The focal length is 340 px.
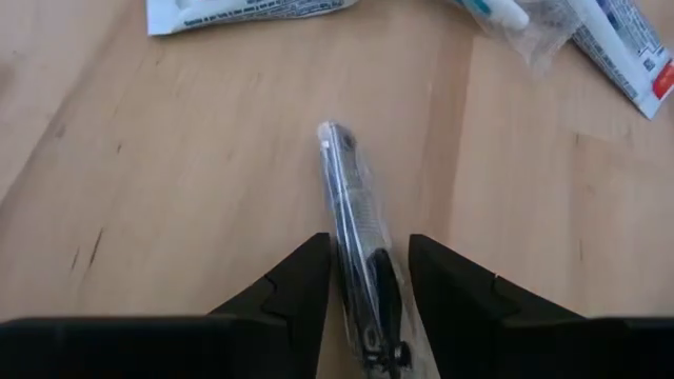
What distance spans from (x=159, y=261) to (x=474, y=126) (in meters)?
0.119

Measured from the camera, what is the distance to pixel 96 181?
0.105 meters

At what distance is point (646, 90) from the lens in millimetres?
146

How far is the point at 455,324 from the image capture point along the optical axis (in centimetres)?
7.3

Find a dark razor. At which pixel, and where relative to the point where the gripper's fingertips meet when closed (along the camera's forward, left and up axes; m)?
(356, 237), offset (-0.006, 0.005, 0.005)

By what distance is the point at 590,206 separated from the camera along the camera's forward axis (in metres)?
0.128

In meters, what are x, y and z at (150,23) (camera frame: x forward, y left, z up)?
(0.121, 0.068, 0.061)

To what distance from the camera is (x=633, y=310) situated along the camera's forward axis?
0.119 m

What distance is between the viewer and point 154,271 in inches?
3.93

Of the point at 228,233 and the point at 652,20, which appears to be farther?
the point at 652,20

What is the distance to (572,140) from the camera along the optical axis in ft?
0.444

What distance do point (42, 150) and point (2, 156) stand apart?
0.010 metres

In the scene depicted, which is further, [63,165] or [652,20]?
[652,20]

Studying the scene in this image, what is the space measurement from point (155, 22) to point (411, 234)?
0.381ft

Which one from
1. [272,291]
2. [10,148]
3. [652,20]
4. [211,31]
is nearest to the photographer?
[272,291]

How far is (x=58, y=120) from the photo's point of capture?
108mm

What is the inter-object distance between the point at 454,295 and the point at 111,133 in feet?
0.371

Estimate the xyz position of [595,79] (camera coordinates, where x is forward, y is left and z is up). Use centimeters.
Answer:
(14.7, -11.1, 4.9)
